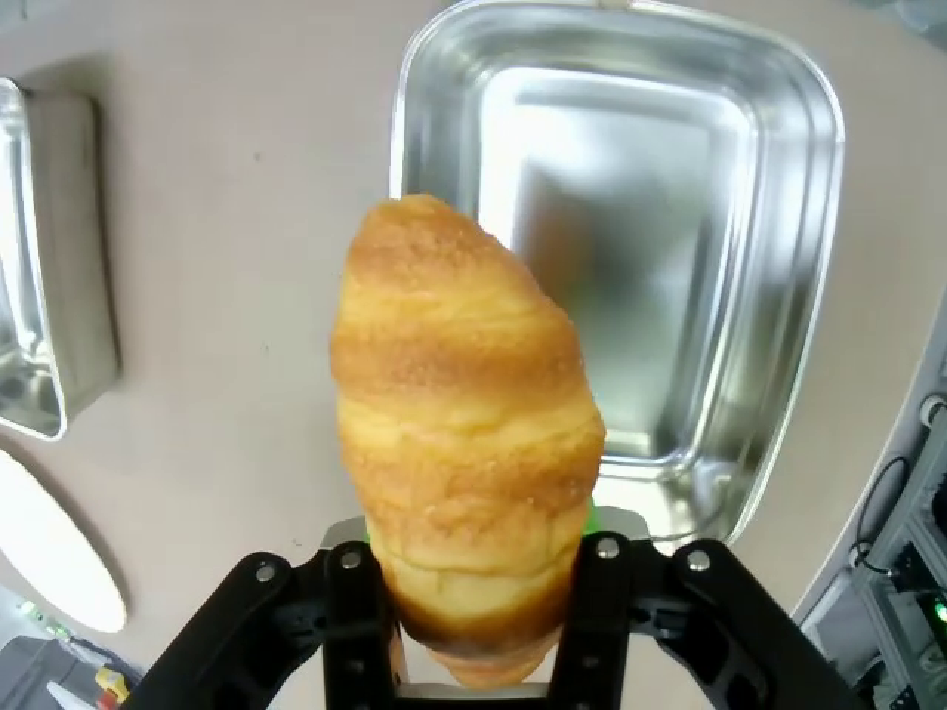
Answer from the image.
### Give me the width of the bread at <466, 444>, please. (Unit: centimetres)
4.8 centimetres

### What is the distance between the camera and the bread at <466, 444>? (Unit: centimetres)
9.0 centimetres

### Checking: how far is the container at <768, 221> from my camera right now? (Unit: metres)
0.166 metres

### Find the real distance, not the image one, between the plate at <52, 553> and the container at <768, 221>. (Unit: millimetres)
562 millimetres

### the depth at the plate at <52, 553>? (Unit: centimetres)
35.0 centimetres

